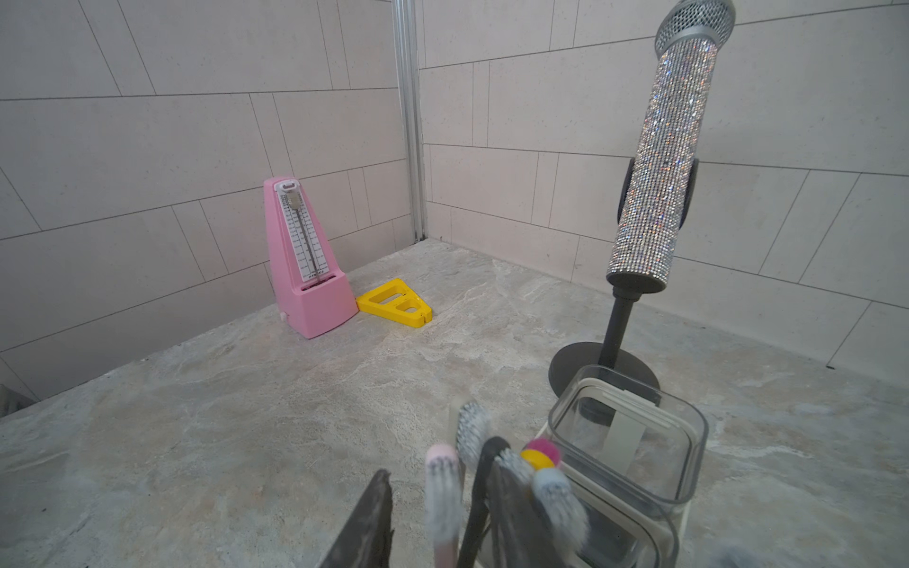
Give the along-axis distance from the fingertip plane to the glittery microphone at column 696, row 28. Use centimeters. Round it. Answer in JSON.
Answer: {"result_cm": 24}
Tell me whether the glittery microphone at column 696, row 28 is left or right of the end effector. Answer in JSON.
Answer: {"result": "right"}
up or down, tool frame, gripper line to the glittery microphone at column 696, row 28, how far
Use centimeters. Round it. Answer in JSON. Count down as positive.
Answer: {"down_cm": -15}
